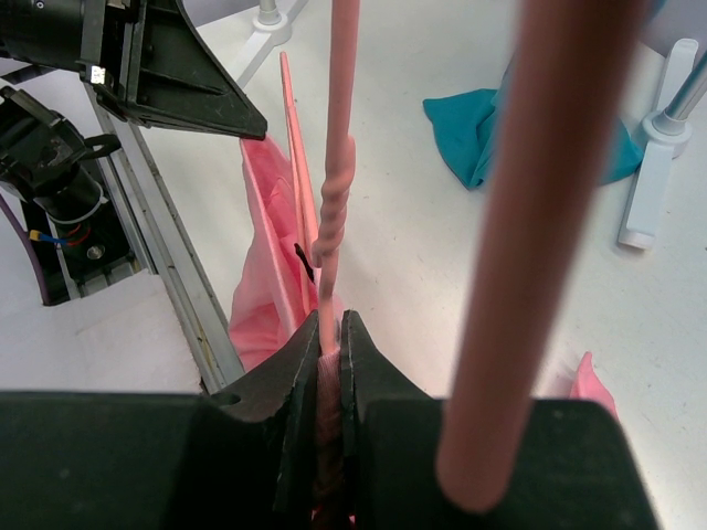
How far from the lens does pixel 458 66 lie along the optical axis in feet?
2.05

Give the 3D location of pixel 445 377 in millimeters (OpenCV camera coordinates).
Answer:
(87, 100, 408)

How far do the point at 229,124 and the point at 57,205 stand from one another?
30.8 centimetres

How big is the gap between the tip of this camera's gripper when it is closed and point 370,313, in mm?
296

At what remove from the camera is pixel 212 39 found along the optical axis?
26.90 inches

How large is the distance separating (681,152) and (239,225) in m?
0.54

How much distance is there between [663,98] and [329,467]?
67.0 centimetres

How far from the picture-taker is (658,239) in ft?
1.54

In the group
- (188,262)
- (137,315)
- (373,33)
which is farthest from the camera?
(373,33)

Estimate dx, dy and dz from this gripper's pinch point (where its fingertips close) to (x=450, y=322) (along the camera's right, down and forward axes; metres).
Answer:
(0.103, 0.035, 0.284)

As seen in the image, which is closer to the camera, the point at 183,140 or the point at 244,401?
the point at 244,401

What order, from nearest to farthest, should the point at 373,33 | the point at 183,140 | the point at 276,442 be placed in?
1. the point at 276,442
2. the point at 183,140
3. the point at 373,33

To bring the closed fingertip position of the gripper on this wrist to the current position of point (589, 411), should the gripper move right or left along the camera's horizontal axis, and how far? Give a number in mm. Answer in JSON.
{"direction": "right", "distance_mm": 25}

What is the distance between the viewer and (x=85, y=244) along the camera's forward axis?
0.49m

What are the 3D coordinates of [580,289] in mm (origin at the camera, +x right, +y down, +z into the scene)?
(235, 19, 445)

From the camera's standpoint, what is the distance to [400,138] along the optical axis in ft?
1.84

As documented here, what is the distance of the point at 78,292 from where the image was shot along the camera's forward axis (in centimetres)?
47.2

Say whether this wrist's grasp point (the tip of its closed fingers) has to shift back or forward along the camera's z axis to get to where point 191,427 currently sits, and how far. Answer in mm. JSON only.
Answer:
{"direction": "back", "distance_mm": 111}

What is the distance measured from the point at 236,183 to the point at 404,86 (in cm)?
27.6

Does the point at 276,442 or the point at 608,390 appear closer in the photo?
the point at 276,442

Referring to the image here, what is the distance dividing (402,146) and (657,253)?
314 mm

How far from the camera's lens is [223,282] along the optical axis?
46.7 centimetres

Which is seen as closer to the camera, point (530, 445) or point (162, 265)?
point (530, 445)

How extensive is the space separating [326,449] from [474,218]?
1.442 ft

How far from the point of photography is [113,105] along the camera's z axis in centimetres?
25.5

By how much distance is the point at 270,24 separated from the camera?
65.3 centimetres

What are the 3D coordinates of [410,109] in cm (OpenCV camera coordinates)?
(7.7, -22.0, 58.7)
